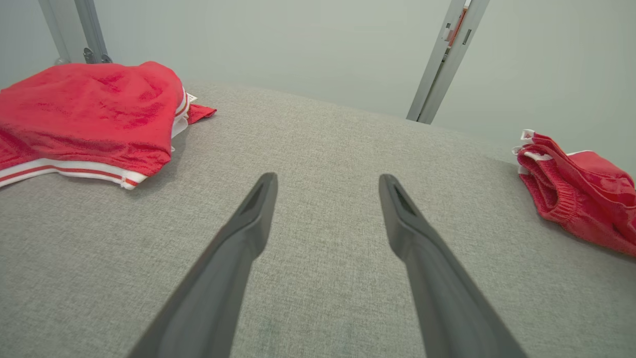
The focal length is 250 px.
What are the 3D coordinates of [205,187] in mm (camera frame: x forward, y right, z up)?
(236, -105, -7)

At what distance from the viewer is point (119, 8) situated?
2.222 ft

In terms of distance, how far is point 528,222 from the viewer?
25.8 centimetres

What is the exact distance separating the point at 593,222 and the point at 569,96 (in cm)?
58.1

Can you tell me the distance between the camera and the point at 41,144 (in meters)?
0.21

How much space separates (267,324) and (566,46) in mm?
824

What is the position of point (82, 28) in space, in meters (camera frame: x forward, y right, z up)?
(0.736, -0.738, 0.473)

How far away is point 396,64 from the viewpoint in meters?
0.64

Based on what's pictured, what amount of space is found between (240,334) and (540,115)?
852mm

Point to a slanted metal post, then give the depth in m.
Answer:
[442, 57], 0.613 m

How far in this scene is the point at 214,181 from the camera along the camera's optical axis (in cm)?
24.2

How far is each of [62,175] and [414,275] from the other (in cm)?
30.9

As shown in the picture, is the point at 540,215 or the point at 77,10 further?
the point at 77,10

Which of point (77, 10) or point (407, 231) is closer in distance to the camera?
point (407, 231)

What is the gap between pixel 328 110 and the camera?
1.307ft

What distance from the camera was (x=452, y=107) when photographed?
682mm

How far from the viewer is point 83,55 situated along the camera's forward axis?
79.0 cm

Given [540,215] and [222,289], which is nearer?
[222,289]
